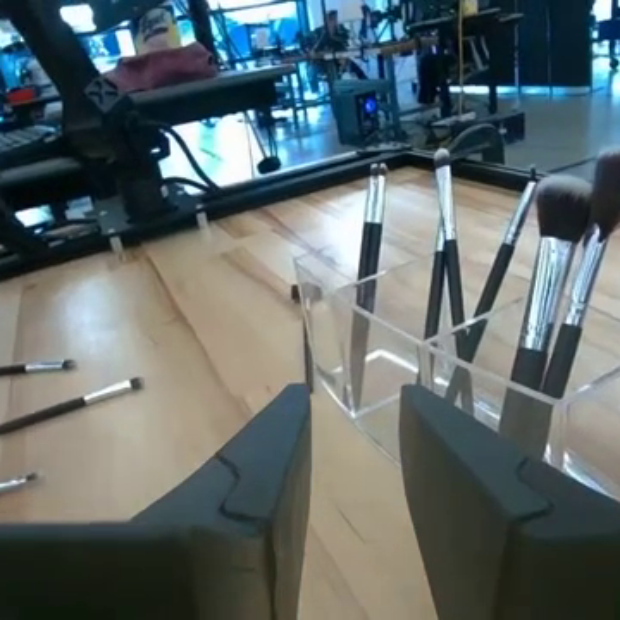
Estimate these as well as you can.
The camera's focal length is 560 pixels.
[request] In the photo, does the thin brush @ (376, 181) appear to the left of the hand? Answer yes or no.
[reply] No
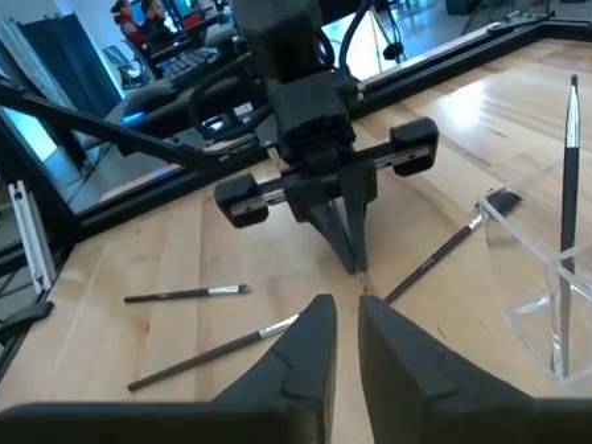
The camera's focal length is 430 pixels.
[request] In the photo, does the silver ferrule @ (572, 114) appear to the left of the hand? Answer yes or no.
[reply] No
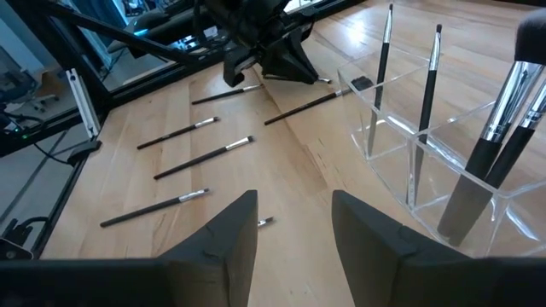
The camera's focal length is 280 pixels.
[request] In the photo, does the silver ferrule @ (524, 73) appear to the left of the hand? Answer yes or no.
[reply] No
